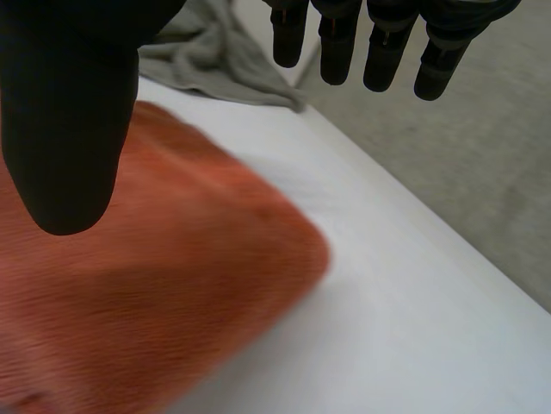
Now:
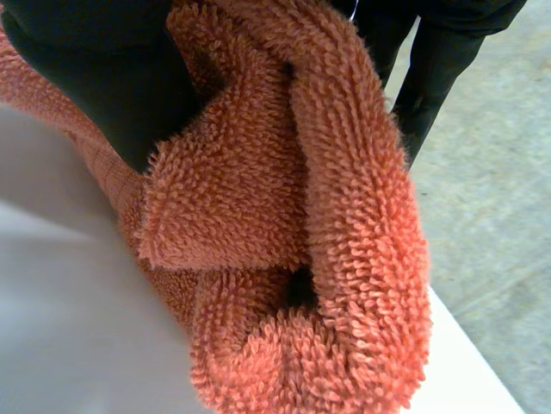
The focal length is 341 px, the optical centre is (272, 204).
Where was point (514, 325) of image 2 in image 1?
[512, 226]
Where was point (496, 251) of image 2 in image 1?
[484, 165]
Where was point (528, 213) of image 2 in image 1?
[506, 123]
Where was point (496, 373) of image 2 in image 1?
[503, 271]
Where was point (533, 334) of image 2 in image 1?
[528, 229]
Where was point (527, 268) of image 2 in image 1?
[513, 174]
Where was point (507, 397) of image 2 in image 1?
[512, 287]
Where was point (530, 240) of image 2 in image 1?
[512, 147]
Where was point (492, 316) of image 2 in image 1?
[491, 223]
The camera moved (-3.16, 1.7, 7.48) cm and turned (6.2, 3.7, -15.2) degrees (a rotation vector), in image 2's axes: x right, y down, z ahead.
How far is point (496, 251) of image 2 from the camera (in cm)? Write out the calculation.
In image 1: (484, 165)
Lens distortion: small
Without the rotation = (484, 165) rotated by (-6.2, -3.7, 15.2) degrees = (453, 254)
Disparity in x = 453 - 496 = -43 px
Pixels from centre = 453 - 272 = 181 px
Depth = (focal length * move right - pixels from centre * move ahead) / disparity = (341 * (-3.16) - 181 * 7.48) / (-43) = (-1077.56 - 1353.88) / (-43) = -2431.44 / (-43) = 56.5 cm
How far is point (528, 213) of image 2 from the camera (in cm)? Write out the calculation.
In image 1: (506, 123)
Lens distortion: small
Without the rotation = (506, 123) rotated by (-6.2, -3.7, 15.2) degrees = (481, 221)
Disparity in x = 481 - 528 = -47 px
Pixels from centre = 481 - 272 = 209 px
Depth = (focal length * move right - pixels from centre * move ahead) / disparity = (341 * (-3.16) - 209 * 7.48) / (-47) = (-1077.56 - 1563.32) / (-47) = -2640.88 / (-47) = 56.2 cm
